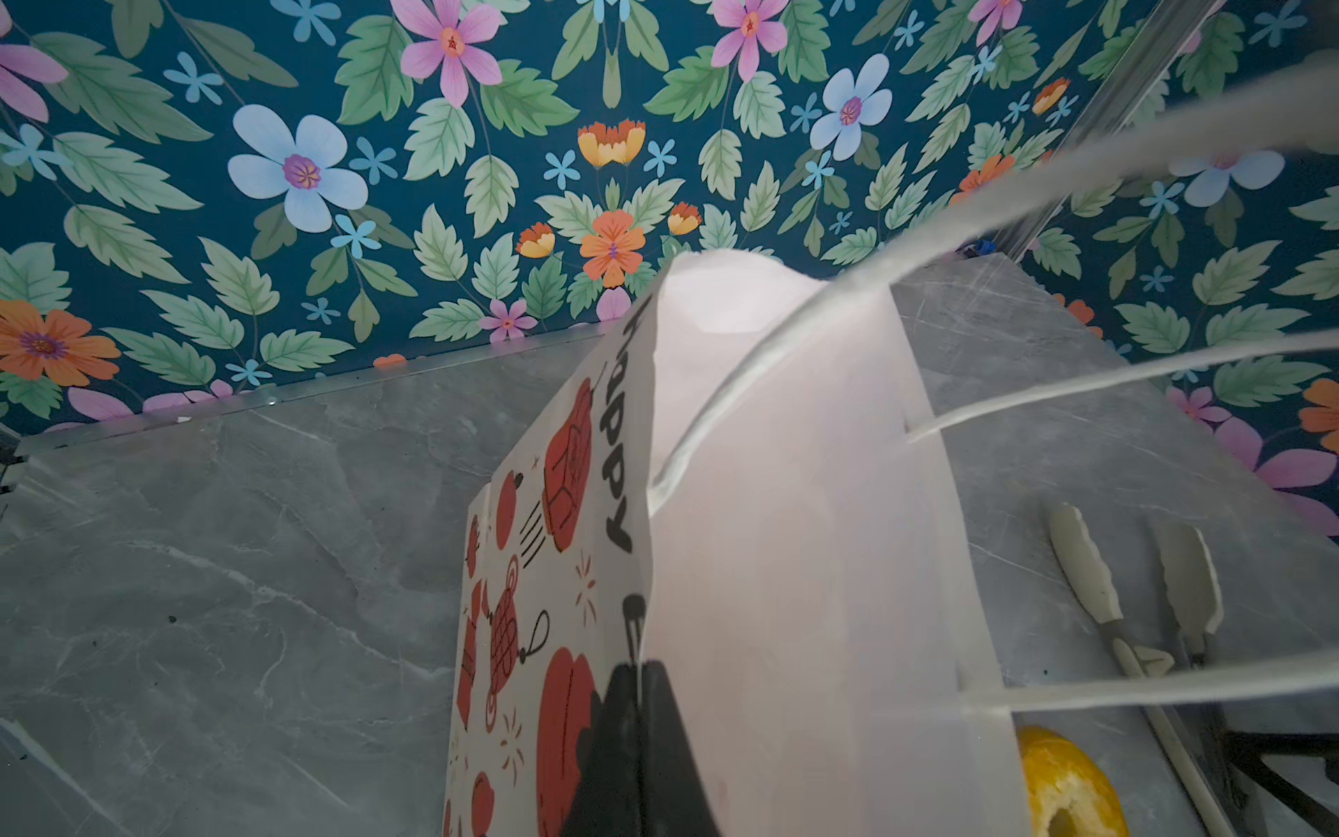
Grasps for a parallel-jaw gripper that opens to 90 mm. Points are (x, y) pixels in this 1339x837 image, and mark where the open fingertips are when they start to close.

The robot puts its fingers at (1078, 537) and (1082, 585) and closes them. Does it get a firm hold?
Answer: No

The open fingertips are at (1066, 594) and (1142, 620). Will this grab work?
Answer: Yes

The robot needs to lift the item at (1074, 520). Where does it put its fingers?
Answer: [[1052, 552], [1110, 565]]

